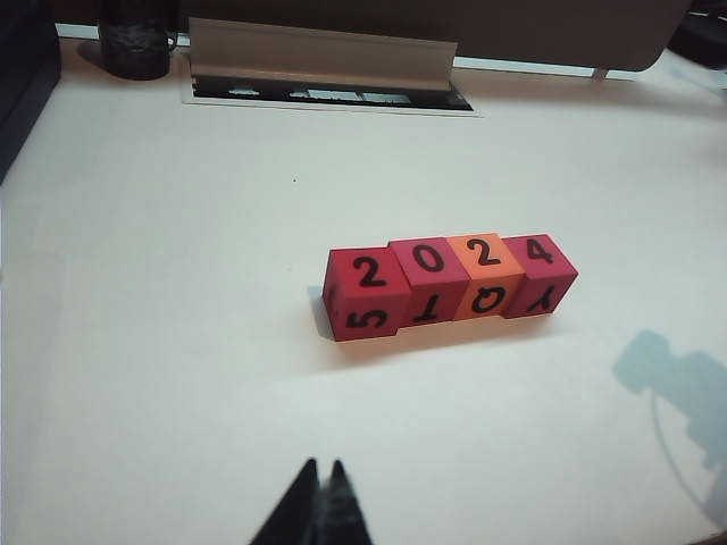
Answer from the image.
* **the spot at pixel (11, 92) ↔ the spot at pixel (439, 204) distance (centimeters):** 41
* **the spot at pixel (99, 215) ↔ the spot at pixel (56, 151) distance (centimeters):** 10
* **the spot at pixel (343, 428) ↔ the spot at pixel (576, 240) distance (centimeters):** 35
